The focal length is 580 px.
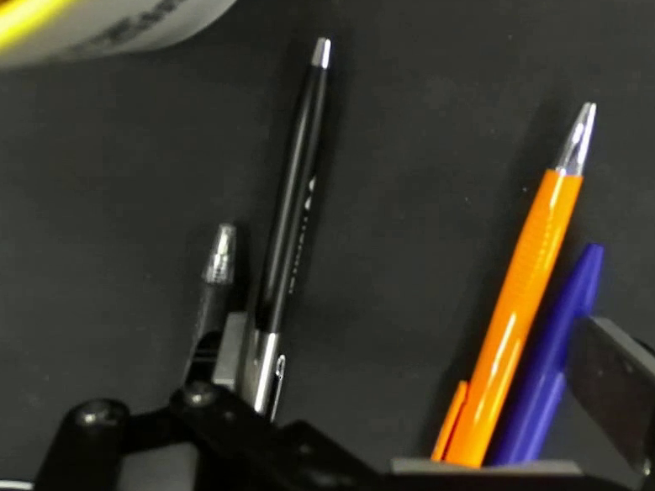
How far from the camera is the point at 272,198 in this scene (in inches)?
6.06

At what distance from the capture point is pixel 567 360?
0.164 meters

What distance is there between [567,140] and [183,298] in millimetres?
111

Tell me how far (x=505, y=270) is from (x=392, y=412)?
0.183 ft

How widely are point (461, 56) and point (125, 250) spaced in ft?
0.333

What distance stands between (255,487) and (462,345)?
0.318 feet

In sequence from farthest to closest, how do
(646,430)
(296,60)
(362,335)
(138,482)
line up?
1. (362,335)
2. (296,60)
3. (646,430)
4. (138,482)

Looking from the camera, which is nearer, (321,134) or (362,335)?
(321,134)

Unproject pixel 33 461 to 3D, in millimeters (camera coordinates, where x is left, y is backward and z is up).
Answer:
(96, -180, -70)

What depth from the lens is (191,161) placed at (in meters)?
0.150

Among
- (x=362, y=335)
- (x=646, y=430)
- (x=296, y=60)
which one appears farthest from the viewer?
(x=362, y=335)

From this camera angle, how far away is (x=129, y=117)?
5.72 inches

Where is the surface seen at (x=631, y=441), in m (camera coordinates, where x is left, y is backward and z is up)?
(-0.067, -0.129, -0.043)

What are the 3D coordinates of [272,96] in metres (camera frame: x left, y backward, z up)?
(0.014, -0.145, 0.037)

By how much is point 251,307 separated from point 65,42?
0.360 ft

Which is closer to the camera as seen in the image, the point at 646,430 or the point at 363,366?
the point at 646,430

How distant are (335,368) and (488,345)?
44 mm

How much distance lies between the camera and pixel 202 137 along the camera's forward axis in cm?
14.8

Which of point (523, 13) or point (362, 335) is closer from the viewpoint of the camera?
point (523, 13)

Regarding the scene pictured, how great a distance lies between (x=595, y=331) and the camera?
0.487 ft

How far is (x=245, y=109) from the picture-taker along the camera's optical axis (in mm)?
146

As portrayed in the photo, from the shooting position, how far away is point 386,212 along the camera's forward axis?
0.157 meters

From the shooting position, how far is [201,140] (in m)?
0.148
